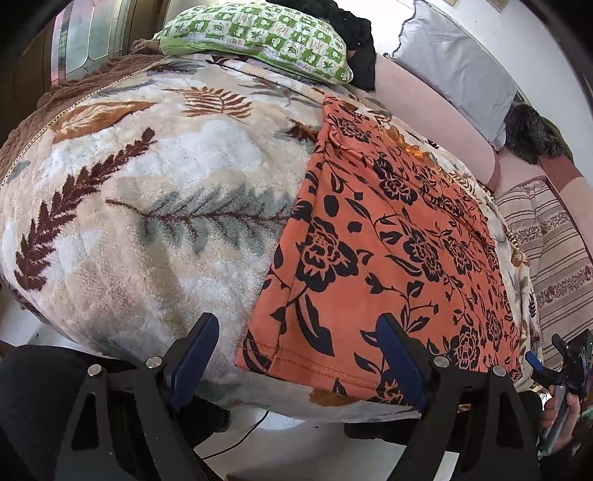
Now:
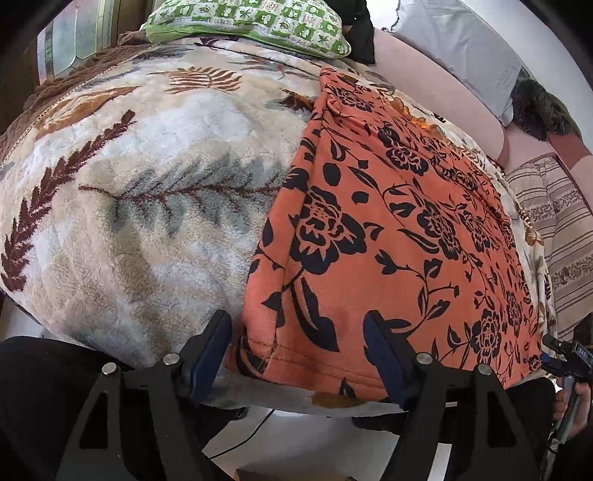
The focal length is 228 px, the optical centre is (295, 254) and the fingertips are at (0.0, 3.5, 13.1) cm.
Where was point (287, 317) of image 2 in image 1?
[290, 326]
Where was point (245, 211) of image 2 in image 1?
[260, 236]
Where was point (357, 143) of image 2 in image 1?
[354, 175]
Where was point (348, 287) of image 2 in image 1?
[343, 303]
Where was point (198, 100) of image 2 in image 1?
[215, 128]
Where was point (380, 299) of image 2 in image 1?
[368, 314]
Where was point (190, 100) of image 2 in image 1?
[207, 126]
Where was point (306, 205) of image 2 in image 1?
[309, 234]
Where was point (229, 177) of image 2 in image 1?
[245, 205]
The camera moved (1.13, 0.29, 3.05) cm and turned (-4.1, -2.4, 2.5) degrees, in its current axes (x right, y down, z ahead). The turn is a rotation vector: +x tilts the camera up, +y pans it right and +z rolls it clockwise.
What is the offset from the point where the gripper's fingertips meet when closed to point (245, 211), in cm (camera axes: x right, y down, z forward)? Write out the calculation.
Match in image 1: (260, 236)
Lens distortion: small
Corrected for the turn = (260, 236) rotated by (4.1, 2.4, -2.5) degrees = (268, 221)
Parallax in x = 268 − 245 = 23 px
Pixels from centre = 268 − 295 = -27 px
Depth = (focal length × move right − pixels from centre × move ahead) / parallax = (228 × 1.13 − (-27) × 3.05) / 23 = (257.64 − (-82.35)) / 23 = 339.99 / 23 = 14.8 cm
Right of the camera = (x − centre x) × depth / focal length = (245 − 295) × 14.8 / 228 = -3.2 cm
Down from the camera = (y − centre y) × depth / focal length = (211 − 254) × 14.8 / 228 = -2.8 cm
From the fingertips = (right, down, depth) − fingertips = (-3.2, -2.8, 14.8) − (0.0, 3.5, 13.1) = (-3.2, -6.3, 1.7) cm
Would the fingertips close on that exact spot? no
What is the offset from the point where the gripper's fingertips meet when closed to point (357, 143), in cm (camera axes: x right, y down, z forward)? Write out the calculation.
Match in image 1: (354, 175)
Lens distortion: too large to triangulate
Depth ≈ 22.2 cm
Right of the camera ≈ 6.8 cm
Down from the camera ≈ -12.2 cm
From the fingertips = (right, down, depth) − fingertips = (6.8, -12.2, 22.2) − (0.0, 3.5, 13.1) = (6.8, -15.7, 9.1) cm
Would the fingertips close on that exact spot? no
